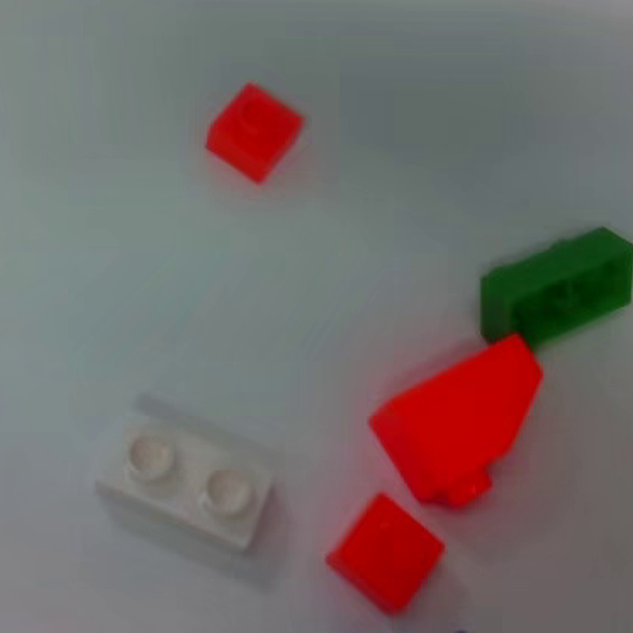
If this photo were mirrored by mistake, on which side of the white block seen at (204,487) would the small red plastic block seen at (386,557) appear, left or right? Left.
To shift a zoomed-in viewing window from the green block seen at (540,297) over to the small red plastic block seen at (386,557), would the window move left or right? Left.
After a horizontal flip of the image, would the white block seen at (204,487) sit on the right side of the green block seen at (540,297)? Yes.
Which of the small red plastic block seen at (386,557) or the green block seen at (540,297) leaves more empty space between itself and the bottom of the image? The green block.
